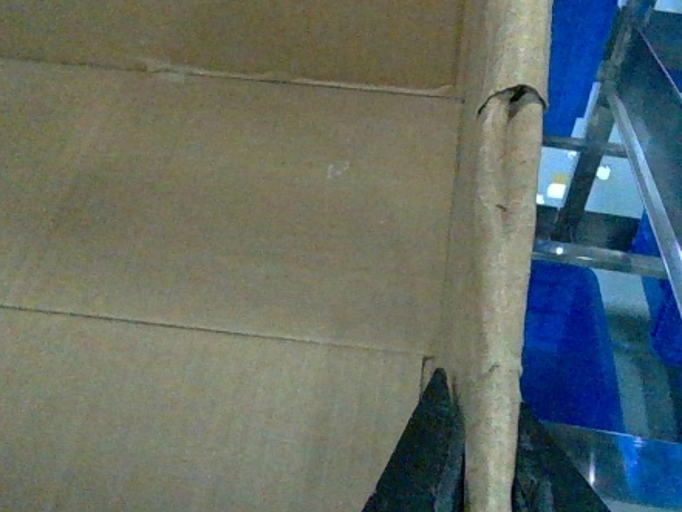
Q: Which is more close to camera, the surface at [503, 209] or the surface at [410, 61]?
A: the surface at [503, 209]
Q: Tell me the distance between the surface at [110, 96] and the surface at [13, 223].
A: 8.4cm
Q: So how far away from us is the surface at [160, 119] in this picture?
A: 33.4cm
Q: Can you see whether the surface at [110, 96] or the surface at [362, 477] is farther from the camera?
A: the surface at [110, 96]
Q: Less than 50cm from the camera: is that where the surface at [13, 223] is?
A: yes
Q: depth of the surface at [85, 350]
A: 27.4cm
